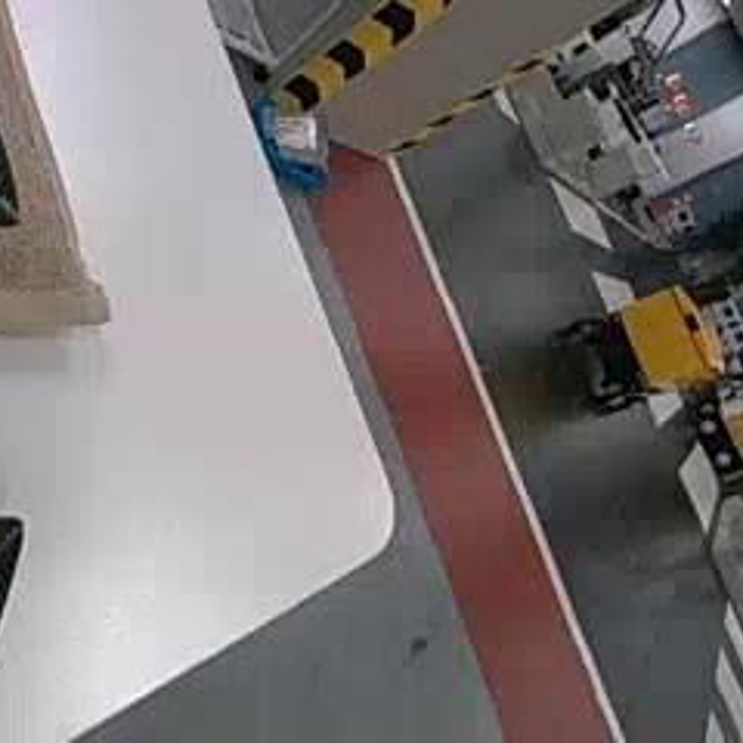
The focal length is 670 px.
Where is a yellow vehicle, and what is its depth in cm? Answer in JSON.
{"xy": [651, 348], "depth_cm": 408.2}
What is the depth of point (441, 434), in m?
2.43
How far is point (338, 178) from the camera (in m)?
2.59
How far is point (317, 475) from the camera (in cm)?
36.1
